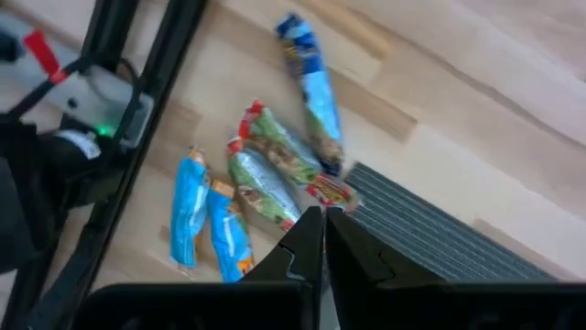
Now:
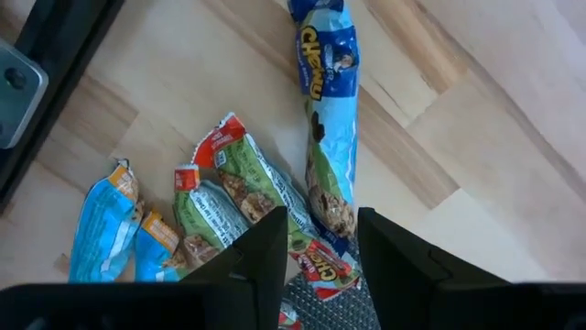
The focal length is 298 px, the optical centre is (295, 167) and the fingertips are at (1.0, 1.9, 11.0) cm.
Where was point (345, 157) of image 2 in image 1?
[324, 109]
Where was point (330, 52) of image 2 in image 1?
[302, 49]
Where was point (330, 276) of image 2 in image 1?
[339, 200]
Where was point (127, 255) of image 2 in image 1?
[204, 212]
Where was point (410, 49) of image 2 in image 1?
[356, 39]
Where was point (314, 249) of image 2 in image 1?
[322, 179]
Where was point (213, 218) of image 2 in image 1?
[254, 171]
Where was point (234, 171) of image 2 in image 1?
[261, 133]
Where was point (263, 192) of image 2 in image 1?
[282, 144]
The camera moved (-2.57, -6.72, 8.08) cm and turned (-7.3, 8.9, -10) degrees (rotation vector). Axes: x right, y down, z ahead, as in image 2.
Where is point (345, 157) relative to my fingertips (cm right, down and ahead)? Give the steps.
In image 1: (324, 109)
Lens distortion: small
Without the rotation = (324, 109) rotated by (7.3, -8.9, 10) degrees = (291, 71)
Parallax in y = 71 - 157 = -86 px
Pixels from centre = 71 - 167 = -96 px
Depth = (focal length * move down - pixels from centre * move ahead) / parallax = (298 * (-6.72) - (-96) * 8.08) / (-86) = (-2002.56 - (-775.68)) / (-86) = -1226.88 / (-86) = 14.3 cm
Right of the camera = (x - centre x) * depth / focal length = (345 - 295) * 14.3 / 298 = 2.4 cm
Down from the camera = (y - centre y) * depth / focal length = (157 - 167) * 14.3 / 298 = -0.5 cm
From the fingertips = (right, down, depth) - fingertips = (2.4, -0.5, 14.3) - (1.0, 1.9, 11.0) = (1.4, -2.4, 3.3) cm
Between the fingers? no
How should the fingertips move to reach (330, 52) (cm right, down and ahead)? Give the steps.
In image 1: (302, 49)
Lens distortion: small
Without the rotation = (302, 49) rotated by (7.3, -8.9, 10) degrees = (280, 1)
Parallax in y = 1 - 52 = -51 px
Pixels from centre = 1 - 167 = -166 px
Depth = (focal length * move down - pixels from centre * move ahead) / parallax = (298 * (-6.72) - (-166) * 8.08) / (-51) = (-2002.56 - (-1341.28)) / (-51) = -661.28 / (-51) = 13.0 cm
Right of the camera = (x - centre x) * depth / focal length = (330 - 295) * 13.0 / 298 = 1.5 cm
Down from the camera = (y - centre y) * depth / focal length = (52 - 167) * 13.0 / 298 = -5.0 cm
From the fingertips = (right, down, depth) - fingertips = (1.5, -5.0, 13.0) - (1.0, 1.9, 11.0) = (0.5, -6.9, 2.0) cm
Between the fingers? no
